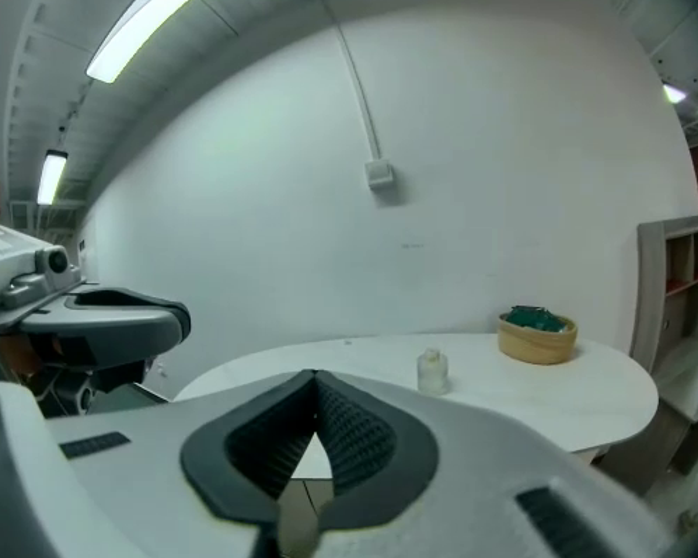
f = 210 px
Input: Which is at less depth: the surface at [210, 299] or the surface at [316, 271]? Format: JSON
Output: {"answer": "surface at [316, 271]"}
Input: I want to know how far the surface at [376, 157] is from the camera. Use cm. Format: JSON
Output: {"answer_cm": 70.8}
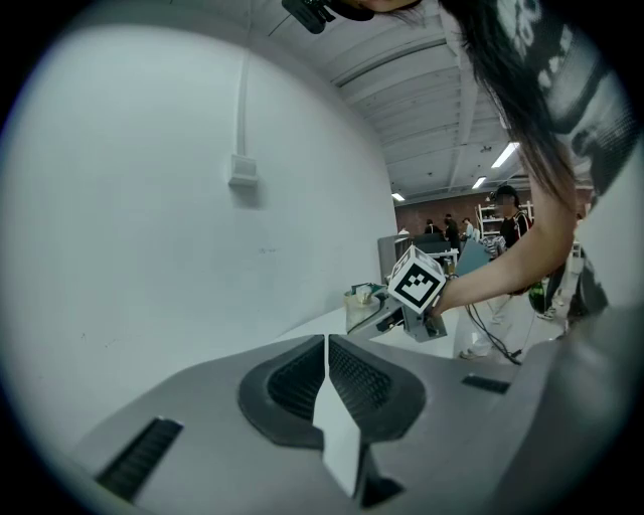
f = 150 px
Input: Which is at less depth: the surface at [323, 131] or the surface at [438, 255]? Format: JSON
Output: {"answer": "surface at [323, 131]"}
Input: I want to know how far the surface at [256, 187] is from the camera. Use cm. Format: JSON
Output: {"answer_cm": 47.8}
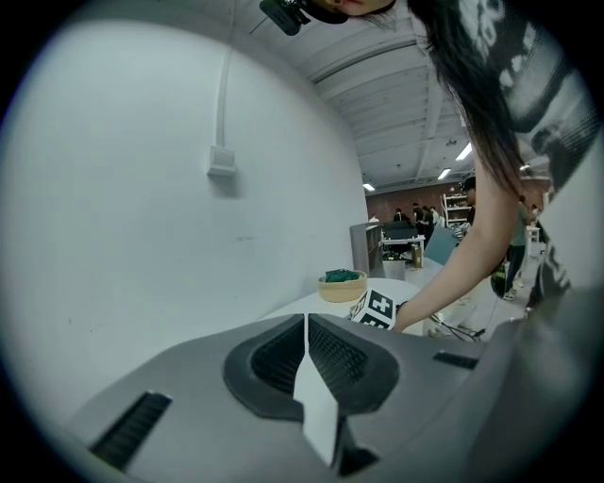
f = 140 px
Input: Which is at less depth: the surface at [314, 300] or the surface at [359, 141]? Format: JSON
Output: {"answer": "surface at [314, 300]"}
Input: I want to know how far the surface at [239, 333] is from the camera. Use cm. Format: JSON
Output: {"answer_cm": 6.8}
